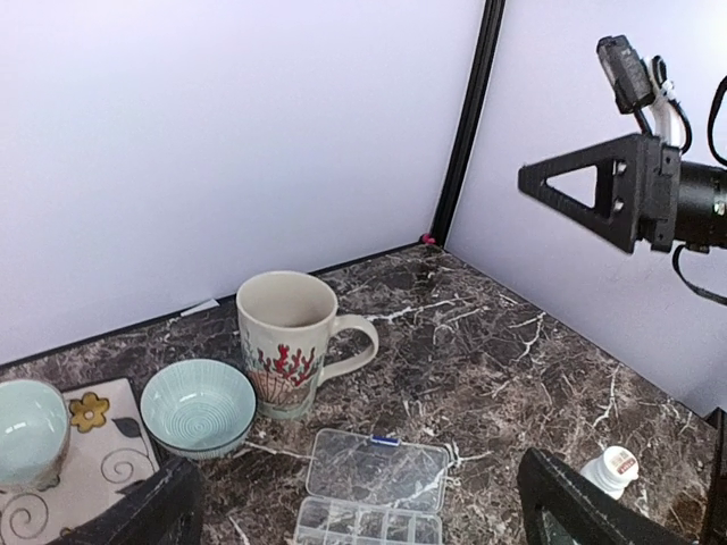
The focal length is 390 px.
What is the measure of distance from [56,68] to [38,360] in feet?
1.13

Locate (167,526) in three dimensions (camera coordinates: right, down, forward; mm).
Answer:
(-42, 57, 69)

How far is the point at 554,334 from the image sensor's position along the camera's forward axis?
23.95 inches

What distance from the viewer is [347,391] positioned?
44.5 cm

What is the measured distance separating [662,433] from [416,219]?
0.64 metres

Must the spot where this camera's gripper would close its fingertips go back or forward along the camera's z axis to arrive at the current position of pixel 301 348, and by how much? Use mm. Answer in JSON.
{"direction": "forward", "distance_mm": 240}

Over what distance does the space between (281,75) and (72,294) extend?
0.40 m

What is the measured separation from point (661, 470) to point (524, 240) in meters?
0.51

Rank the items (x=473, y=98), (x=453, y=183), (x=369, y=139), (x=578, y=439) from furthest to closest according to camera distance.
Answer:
(x=453, y=183), (x=473, y=98), (x=369, y=139), (x=578, y=439)

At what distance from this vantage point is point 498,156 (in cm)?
74.9

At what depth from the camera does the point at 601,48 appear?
197 millimetres

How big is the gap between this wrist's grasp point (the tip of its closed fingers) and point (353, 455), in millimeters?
306

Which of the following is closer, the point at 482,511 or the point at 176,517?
the point at 176,517

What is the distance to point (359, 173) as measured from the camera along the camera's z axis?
655 millimetres

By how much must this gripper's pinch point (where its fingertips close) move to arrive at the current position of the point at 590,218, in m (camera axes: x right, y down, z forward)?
(0.130, -0.085, 0.097)

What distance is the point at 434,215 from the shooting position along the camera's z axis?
87.2 centimetres

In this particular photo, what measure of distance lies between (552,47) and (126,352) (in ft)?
2.83

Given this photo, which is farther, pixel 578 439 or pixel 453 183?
pixel 453 183

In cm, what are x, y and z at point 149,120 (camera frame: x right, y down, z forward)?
(-23.7, -17.8, 38.6)

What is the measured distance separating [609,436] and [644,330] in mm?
268

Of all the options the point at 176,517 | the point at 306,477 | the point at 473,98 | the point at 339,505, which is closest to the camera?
the point at 176,517

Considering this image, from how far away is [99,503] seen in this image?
0.25 metres

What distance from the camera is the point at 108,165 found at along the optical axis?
1.236ft

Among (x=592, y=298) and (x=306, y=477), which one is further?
(x=592, y=298)

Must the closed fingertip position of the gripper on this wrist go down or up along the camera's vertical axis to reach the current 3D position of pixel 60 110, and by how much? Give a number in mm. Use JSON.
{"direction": "up", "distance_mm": 228}

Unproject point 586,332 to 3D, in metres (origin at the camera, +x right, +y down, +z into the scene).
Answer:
(0.457, 0.113, 0.667)

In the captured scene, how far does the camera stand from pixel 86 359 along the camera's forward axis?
15.58 inches
